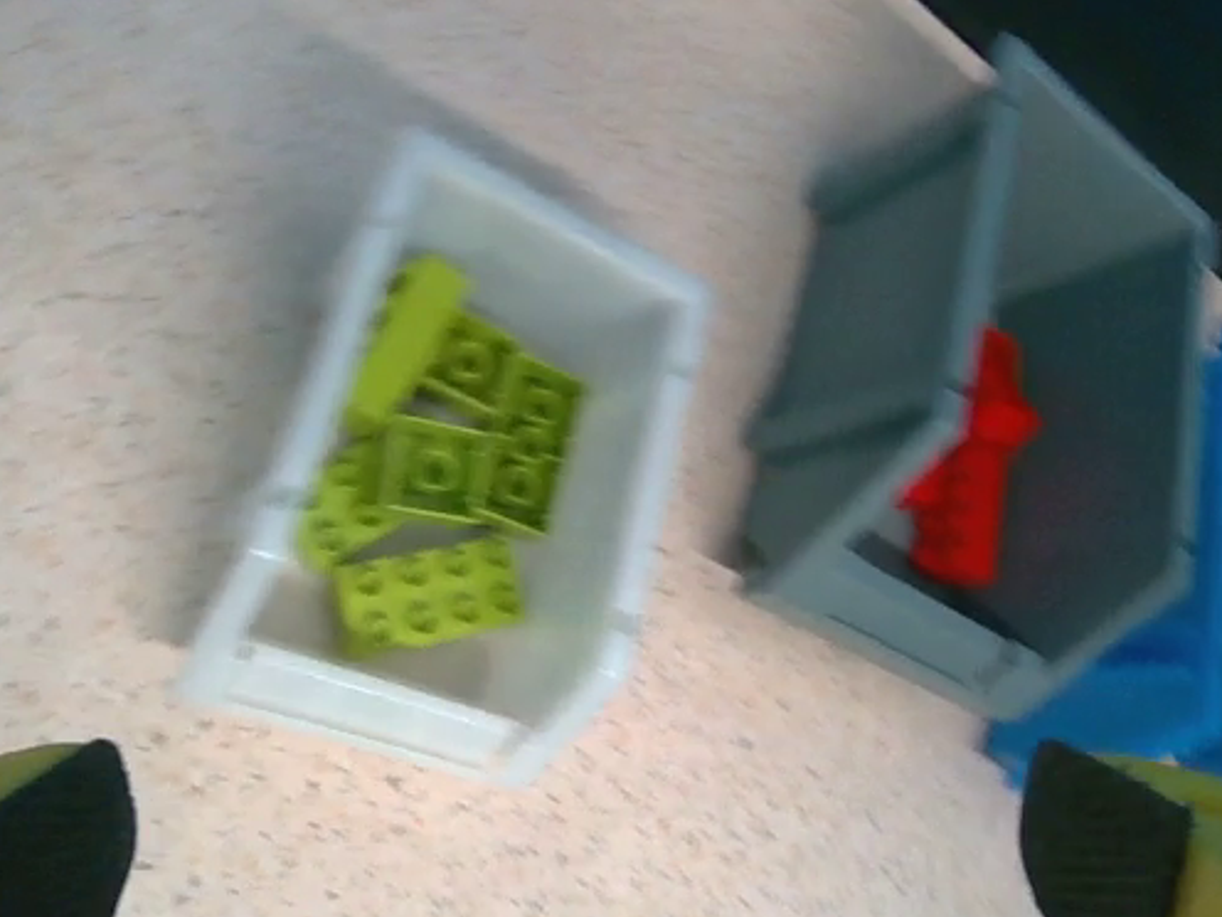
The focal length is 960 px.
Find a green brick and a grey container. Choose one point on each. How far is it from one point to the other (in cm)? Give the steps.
Green brick: pixel (434, 459), depth ~ 32.5 cm
Grey container: pixel (999, 186), depth ~ 37.2 cm
Offset across the image ~ 23.8 cm
Depth offset = 37.2 - 32.5 = 4.7 cm
Distance = sqrt(offset across the image**2 + depth offset**2) = sqrt(23.8**2 + 4.7**2) = 24.3 cm
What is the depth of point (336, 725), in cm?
29.5
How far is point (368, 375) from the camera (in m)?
0.318
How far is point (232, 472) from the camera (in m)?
0.325
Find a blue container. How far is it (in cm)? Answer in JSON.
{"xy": [1201, 703], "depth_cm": 38.8}
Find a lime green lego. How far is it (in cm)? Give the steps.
Position in the image: (420, 311)
Opposite edges: (372, 429), (439, 260)
Size in pixels = sqrt((439 - 372)**2 + (429 - 260)**2) = 182 px
Physical size ~ 6.6 cm
Distance = focal length * physical size / size in pixels = 960 * 6.6 / 182 = 34.8 cm
